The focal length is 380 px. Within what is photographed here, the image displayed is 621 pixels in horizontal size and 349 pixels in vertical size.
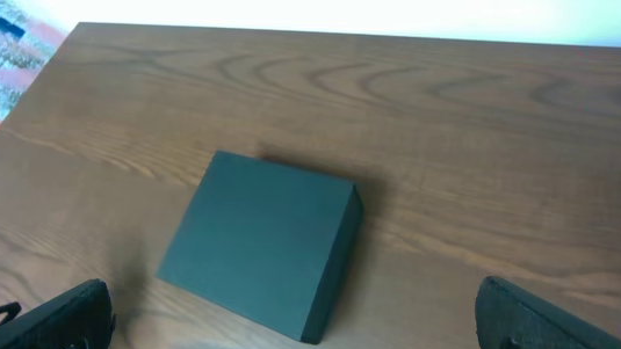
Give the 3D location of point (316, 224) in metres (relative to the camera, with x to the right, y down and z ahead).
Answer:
(0.006, 0.056, 0.429)

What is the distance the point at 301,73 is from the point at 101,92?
45.5 cm

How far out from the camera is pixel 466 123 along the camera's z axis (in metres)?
0.532

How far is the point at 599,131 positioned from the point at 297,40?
0.479 m

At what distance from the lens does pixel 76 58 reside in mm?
877

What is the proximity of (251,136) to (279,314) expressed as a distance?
12.41 inches

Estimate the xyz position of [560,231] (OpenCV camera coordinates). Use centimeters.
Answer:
(28.1, 6.4, 44.1)

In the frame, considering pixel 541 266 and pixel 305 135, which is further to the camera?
pixel 305 135

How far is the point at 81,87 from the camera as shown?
81.4 centimetres

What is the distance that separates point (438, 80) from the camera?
57.6cm

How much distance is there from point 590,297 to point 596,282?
0.018m

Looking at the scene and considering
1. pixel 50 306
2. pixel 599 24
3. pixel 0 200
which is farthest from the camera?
pixel 0 200

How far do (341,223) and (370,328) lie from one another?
0.132 metres

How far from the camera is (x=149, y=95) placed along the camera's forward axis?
0.739m

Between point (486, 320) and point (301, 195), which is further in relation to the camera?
point (301, 195)

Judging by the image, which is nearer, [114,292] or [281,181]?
[281,181]

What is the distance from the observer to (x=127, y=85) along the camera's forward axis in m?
0.774

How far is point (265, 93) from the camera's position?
656 mm

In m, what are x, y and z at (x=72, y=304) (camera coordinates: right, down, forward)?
(-0.053, 0.029, 0.081)

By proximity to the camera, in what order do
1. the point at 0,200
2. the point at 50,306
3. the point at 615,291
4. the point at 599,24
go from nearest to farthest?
the point at 50,306 → the point at 615,291 → the point at 599,24 → the point at 0,200

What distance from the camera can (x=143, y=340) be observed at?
0.508 m

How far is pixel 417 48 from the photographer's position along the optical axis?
2.012 feet

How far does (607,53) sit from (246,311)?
0.574 metres
